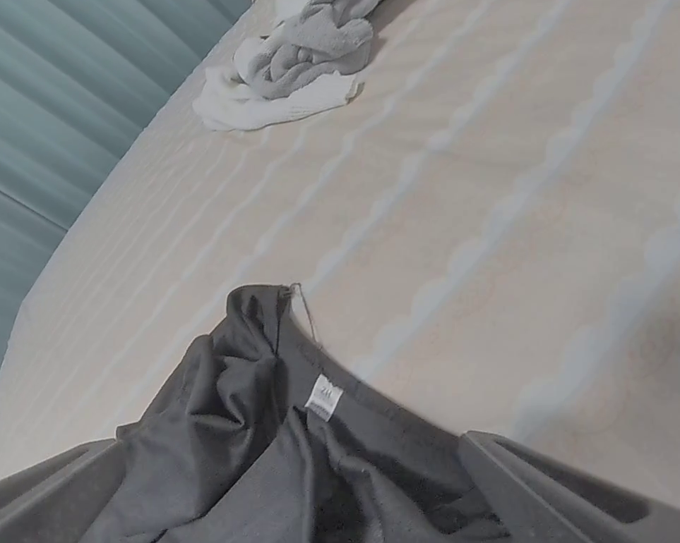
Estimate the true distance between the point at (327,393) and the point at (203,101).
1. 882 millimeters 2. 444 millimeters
2. 444 millimeters
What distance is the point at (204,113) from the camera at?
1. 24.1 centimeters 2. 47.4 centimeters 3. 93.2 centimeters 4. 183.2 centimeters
2. 47.4 centimeters
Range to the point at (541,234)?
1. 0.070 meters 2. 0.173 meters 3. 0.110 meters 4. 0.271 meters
2. 0.173 meters
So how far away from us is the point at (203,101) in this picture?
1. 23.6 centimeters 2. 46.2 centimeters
2. 46.2 centimeters
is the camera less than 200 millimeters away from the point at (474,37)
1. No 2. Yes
1. No
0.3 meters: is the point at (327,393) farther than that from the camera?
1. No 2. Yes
1. No
